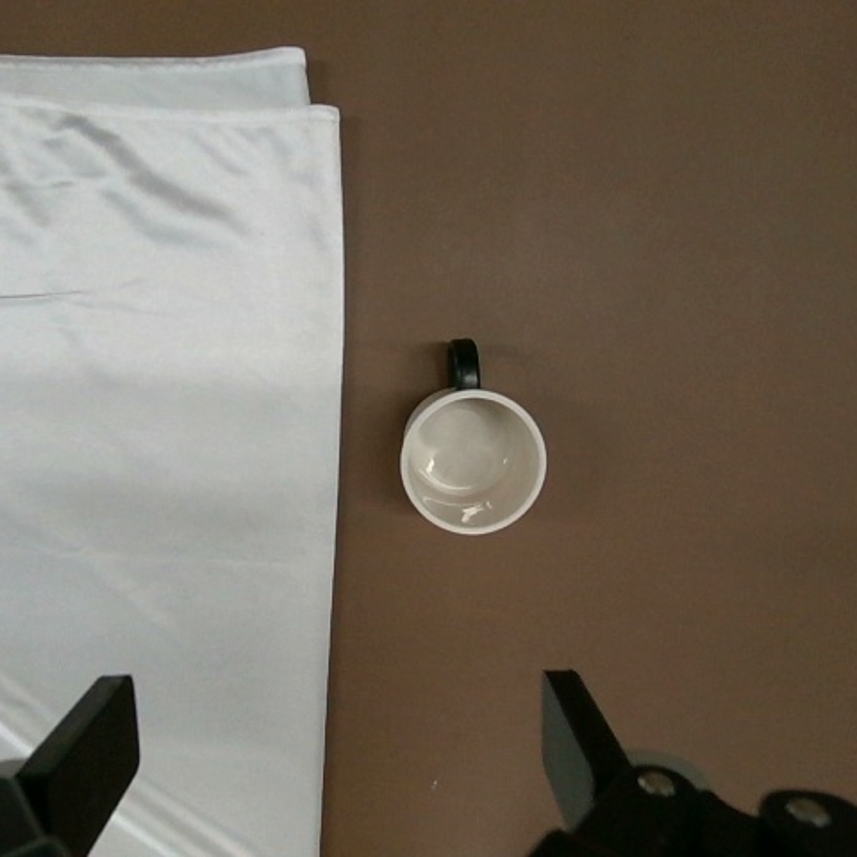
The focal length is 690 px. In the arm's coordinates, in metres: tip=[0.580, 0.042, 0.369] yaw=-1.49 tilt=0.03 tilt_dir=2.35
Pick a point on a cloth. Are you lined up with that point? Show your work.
Cloth: pixel (79, 257)
Spot straight below the gripper: (377, 444)
Error right in the image ≈ -0.219 m
Error up in the image ≈ 0.143 m
Image right, in the arm's axes = (cos(yaw), sin(yaw)) = (cos(-1.49), sin(-1.49)) = (0.081, -0.997)
Image up, in the arm's axes = (-sin(yaw), cos(yaw)) = (0.997, 0.081)
Move = error right × image right + error up × image up = -0.219 × (0.081, -0.997) + 0.143 × (0.997, 0.081) = (0.125, 0.230) m
New position = tip + move = (0.580, 0.042) + (0.125, 0.230) = (0.705, 0.272) m
Distance to move = √(0.125² + 0.230²) = 0.262 m
Lined up (within 0.02 m)? 0.262 ≥ 0.02, so no
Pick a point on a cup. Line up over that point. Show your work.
Cup: pixel (475, 459)
Spot straight below the gripper: (377, 444)
Error right in the image ≈ 0.075 m
Error up in the image ≈ -0.011 m
Image right, in the arm's axes = (cos(yaw), sin(yaw)) = (cos(-1.49), sin(-1.49)) = (0.081, -0.997)
Image up, in the arm's axes = (-sin(yaw), cos(yaw)) = (0.997, 0.081)
Move = error right × image right + error up × image up = 0.075 × (0.081, -0.997) + (-0.011) × (0.997, 0.081) = (-0.005, -0.076) m
New position = tip + move = (0.580, 0.042) + (-0.005, -0.076) = (0.575, -0.034) m
Distance to move = √((-0.005)² + (-0.076)²) = 0.076 m
Lined up already (within 0.02 m)? 0.076 ≥ 0.02, so no
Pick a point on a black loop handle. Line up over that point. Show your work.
Black loop handle: pixel (463, 365)
Spot straight below the gripper: (377, 444)
Error right in the image ≈ 0.061 m
Error up in the image ≈ 0.062 m
Image right, in the arm's axes = (cos(yaw), sin(yaw)) = (cos(-1.49), sin(-1.49)) = (0.081, -0.997)
Image up, in the arm's axes = (-sin(yaw), cos(yaw)) = (0.997, 0.081)
Move = error right × image right + error up × image up = 0.061 × (0.081, -0.997) + 0.062 × (0.997, 0.081) = (0.067, -0.056) m
New position = tip + move = (0.580, 0.042) + (0.067, -0.056) = (0.647, -0.014) m
Distance to move = √(0.067² + (-0.056)²) = 0.087 m
Lined up already (within 0.02 m)? 0.087 ≥ 0.02, so no
